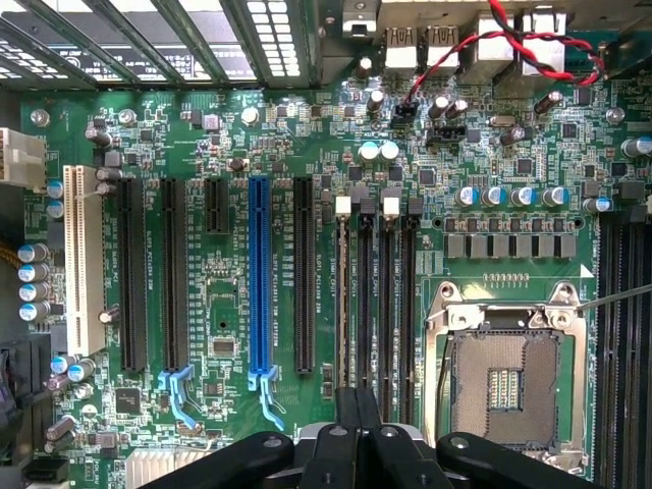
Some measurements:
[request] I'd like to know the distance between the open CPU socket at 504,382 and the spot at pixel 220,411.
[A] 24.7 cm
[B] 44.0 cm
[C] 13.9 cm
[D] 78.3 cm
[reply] C
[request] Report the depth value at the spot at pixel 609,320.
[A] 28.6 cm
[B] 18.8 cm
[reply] B
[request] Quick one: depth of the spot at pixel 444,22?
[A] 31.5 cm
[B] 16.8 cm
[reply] B
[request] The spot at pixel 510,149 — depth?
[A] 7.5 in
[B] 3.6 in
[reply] A
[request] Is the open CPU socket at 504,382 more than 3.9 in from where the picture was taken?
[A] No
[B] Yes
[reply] B
